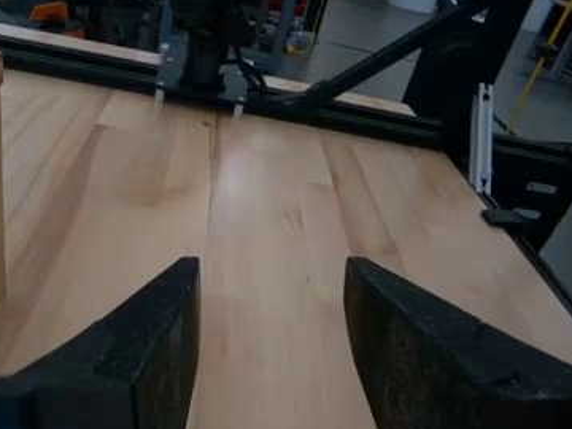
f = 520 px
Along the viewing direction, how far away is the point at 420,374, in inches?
3 inches
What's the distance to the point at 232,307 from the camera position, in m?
0.38 meters
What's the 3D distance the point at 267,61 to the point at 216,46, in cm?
273 centimeters
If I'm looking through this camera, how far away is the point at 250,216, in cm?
49 centimeters
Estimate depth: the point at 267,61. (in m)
3.29 meters
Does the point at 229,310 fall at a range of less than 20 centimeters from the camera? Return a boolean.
False
